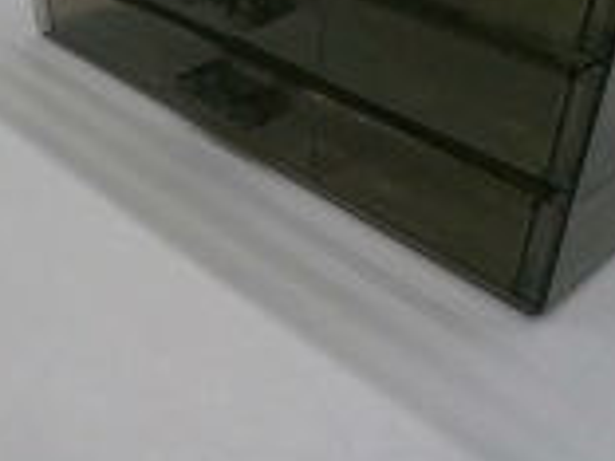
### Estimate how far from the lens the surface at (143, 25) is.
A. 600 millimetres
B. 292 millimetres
B.

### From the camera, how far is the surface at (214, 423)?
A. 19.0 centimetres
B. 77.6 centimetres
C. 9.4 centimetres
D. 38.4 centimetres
A.

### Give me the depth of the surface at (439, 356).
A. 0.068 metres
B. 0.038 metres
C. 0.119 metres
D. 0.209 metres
D.

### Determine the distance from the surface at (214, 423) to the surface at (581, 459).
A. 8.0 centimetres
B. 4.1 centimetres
A.

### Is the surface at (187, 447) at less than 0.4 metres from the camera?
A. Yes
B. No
A.

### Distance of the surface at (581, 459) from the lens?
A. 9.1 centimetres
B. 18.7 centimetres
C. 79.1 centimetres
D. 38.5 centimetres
B.

